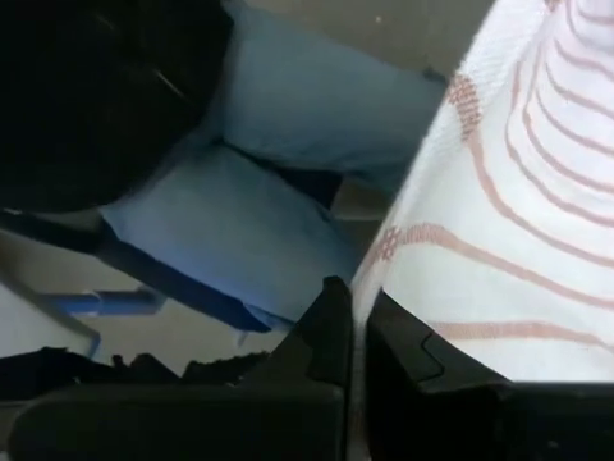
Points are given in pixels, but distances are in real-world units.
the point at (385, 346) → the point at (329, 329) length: 0.4 in
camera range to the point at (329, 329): 3.0 in
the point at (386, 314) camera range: 3.3 in
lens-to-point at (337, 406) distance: 1.4 in
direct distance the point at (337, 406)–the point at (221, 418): 0.4 in
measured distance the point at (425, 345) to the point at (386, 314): 0.6 in
